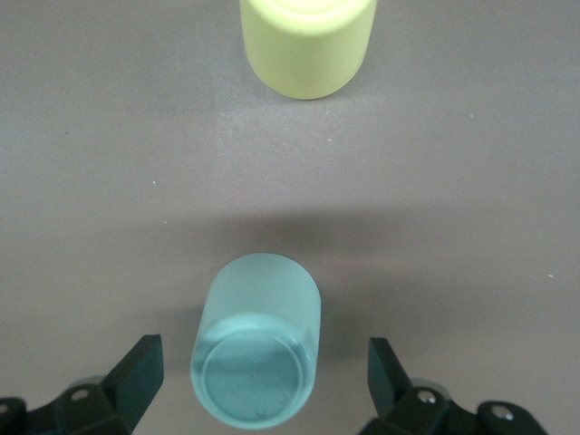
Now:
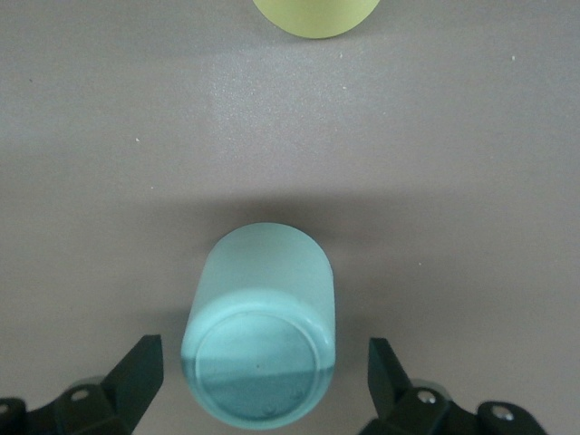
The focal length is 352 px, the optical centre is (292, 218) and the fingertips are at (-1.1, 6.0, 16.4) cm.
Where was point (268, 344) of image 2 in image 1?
[261, 359]
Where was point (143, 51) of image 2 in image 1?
[161, 109]
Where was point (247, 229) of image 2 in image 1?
[247, 257]
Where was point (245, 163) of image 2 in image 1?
[245, 202]
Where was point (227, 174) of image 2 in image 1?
[230, 209]
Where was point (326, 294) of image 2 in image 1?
[311, 317]
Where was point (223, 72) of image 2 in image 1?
[227, 127]
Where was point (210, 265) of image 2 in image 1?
[215, 287]
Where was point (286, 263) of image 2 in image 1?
[278, 290]
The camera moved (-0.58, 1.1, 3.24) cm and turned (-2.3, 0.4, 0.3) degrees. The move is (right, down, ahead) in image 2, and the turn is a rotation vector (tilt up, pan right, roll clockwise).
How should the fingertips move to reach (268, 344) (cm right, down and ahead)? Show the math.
Same point in image 1: (261, 359)
Lens distortion: small
Without the rotation = (261, 359) rotated by (2.3, -0.4, -0.3) degrees = (260, 343)
Parallax in x = 260 - 268 = -8 px, too small to triangulate
Depth ≈ 12.1 cm
Right of the camera = (x - centre x) · depth / focal length = (268 - 292) · 12.1 / 352 = -0.8 cm
Down from the camera = (y - centre y) · depth / focal length = (344 - 218) · 12.1 / 352 = 4.3 cm
From the fingertips = (right, down, depth) - fingertips = (-0.8, 4.3, 12.1) - (-1.1, 6.0, 16.4) = (0.3, -1.7, -4.3) cm
Between the fingers? no
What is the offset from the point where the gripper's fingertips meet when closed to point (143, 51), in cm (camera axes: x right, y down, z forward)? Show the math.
Same point in image 1: (161, 109)
Lens distortion: small
Without the rotation = (161, 109) rotated by (2.3, -0.4, -0.3) degrees = (156, 94)
Parallax in y = 94 - 51 = 43 px
Pixels from centre = 94 - 218 = -124 px
Depth = (focal length · move down - pixels from centre · move ahead) / parallax = (352 · 1.1 - (-124) · 3.24) / 43 = (387.2 - (-401.76)) / 43 = 788.96 / 43 = 18.3 cm
Right of the camera = (x - centre x) · depth / focal length = (143 - 292) · 18.3 / 352 = -7.7 cm
Down from the camera = (y - centre y) · depth / focal length = (51 - 218) · 18.3 / 352 = -8.7 cm
From the fingertips = (right, down, depth) - fingertips = (-7.7, -8.7, 18.3) - (-1.1, 6.0, 16.4) = (-6.6, -14.7, 1.9) cm
Between the fingers? no
